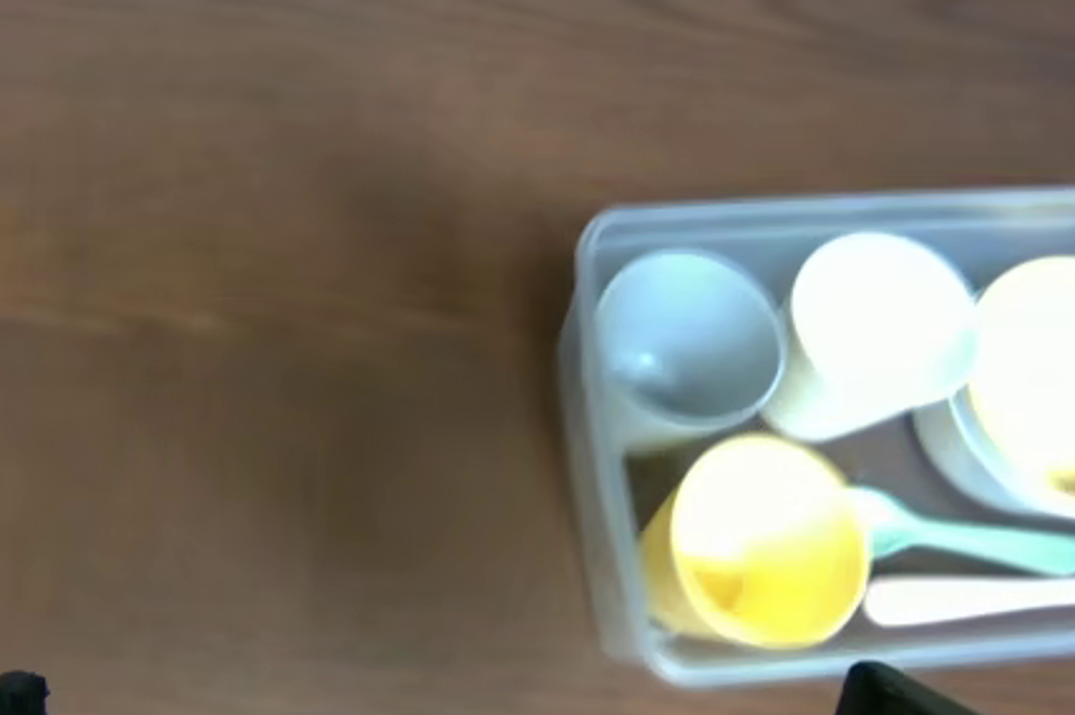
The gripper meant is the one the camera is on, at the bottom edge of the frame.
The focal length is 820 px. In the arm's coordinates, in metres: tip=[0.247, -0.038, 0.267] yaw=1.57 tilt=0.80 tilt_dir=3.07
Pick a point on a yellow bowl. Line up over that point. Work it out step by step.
Yellow bowl: at (754, 547)
Spot straight below the gripper: (368, 710)
Offset right in the image ~ 0.155 m
Offset up in the image ~ 0.065 m
Image right, in the arm's axes = (cos(yaw), sin(yaw)) = (cos(1.57), sin(1.57)) = (0.001, 1.000)
Image up, in the arm's axes = (-sin(yaw), cos(yaw)) = (-1.000, 0.001)
Move = offset right * image right + offset up * image up = 0.155 * (0.001, 1.000) + 0.065 * (-1.000, 0.001) = (-0.065, 0.155) m
Target = tip + move = (0.247, -0.038) + (-0.065, 0.155) = (0.182, 0.117) m
Length of the move = sqrt((-0.065)**2 + 0.155**2) = 0.168 m
Lined up already (within 0.02 m)? 0.168 >= 0.02, so no
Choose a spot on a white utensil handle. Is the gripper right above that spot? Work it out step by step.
White utensil handle: at (910, 600)
Spot straight below the gripper: (368, 710)
Offset right in the image ~ 0.253 m
Offset up in the image ~ 0.051 m
Image right, in the arm's axes = (cos(yaw), sin(yaw)) = (cos(1.57), sin(1.57)) = (0.001, 1.000)
Image up, in the arm's axes = (-sin(yaw), cos(yaw)) = (-1.000, 0.001)
Move = offset right * image right + offset up * image up = 0.253 * (0.001, 1.000) + 0.051 * (-1.000, 0.001) = (-0.051, 0.253) m
Target = tip + move = (0.247, -0.038) + (-0.051, 0.253) = (0.196, 0.215) m
Length of the move = sqrt((-0.051)**2 + 0.253**2) = 0.258 m
Lined up (within 0.02 m)? 0.258 >= 0.02, so no
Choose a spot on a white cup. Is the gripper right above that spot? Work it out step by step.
White cup: at (882, 298)
Spot straight below the gripper: (368, 710)
Offset right in the image ~ 0.205 m
Offset up in the image ~ 0.163 m
Image right, in the arm's axes = (cos(yaw), sin(yaw)) = (cos(1.57), sin(1.57)) = (0.001, 1.000)
Image up, in the arm's axes = (-sin(yaw), cos(yaw)) = (-1.000, 0.001)
Move = offset right * image right + offset up * image up = 0.205 * (0.001, 1.000) + 0.163 * (-1.000, 0.001) = (-0.163, 0.205) m
Target = tip + move = (0.247, -0.038) + (-0.163, 0.205) = (0.084, 0.167) m
Length of the move = sqrt((-0.163)**2 + 0.205**2) = 0.262 m
Lined up (within 0.02 m)? 0.262 >= 0.02, so no
